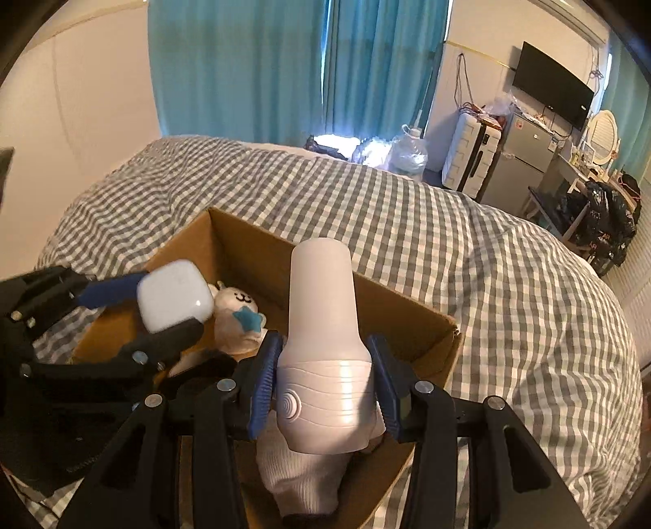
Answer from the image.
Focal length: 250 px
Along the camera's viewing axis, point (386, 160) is 149.0cm out.
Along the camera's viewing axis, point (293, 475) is 12.4cm out.
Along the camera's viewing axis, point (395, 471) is 9.3cm out.
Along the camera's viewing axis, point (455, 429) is 5.3cm out.
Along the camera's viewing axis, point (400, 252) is 29.1cm out.
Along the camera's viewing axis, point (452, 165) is 145.6cm out.
